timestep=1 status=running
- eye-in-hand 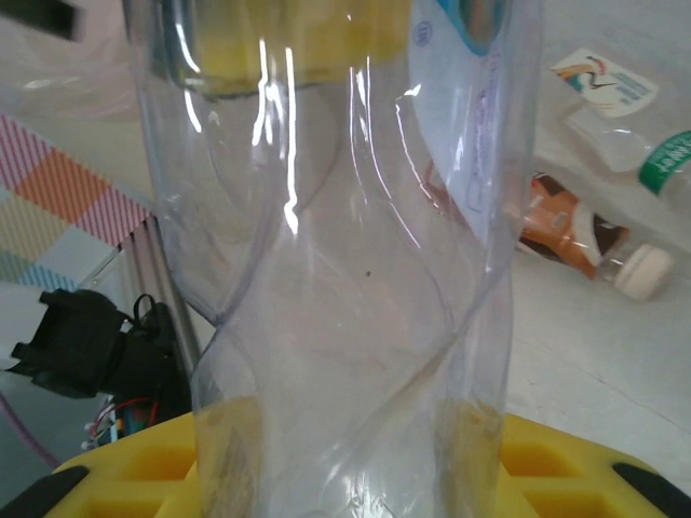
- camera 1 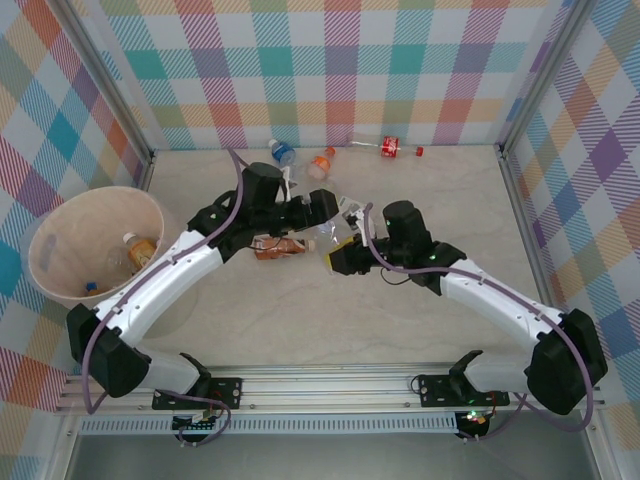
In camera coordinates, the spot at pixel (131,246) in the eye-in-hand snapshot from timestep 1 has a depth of 669 millimetres.
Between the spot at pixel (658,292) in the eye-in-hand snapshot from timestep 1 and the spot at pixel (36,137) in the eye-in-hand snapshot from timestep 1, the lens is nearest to the spot at pixel (658,292) in the eye-in-hand snapshot from timestep 1.
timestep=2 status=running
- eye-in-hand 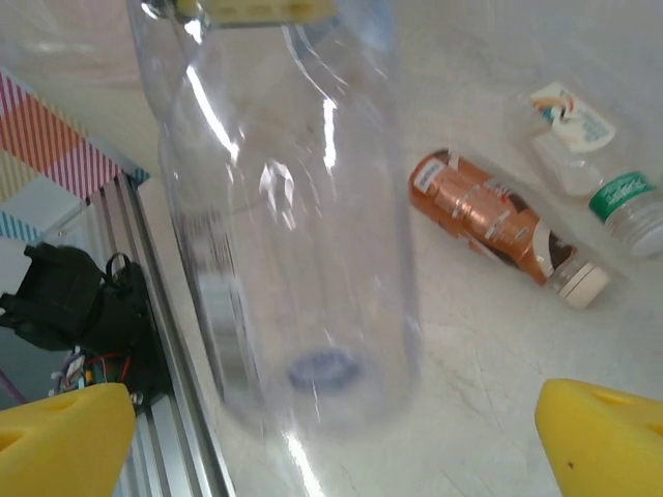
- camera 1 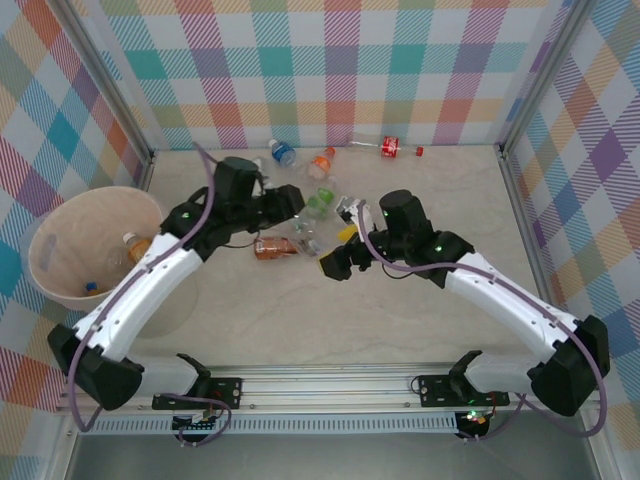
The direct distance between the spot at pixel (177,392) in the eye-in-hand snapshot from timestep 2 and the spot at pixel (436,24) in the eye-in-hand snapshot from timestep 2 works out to 540 millimetres.
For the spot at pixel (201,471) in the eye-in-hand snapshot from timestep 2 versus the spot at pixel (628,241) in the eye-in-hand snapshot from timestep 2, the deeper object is the spot at pixel (201,471) in the eye-in-hand snapshot from timestep 2.
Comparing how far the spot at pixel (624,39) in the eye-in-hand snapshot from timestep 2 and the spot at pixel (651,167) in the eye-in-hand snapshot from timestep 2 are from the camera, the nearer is the spot at pixel (651,167) in the eye-in-hand snapshot from timestep 2.
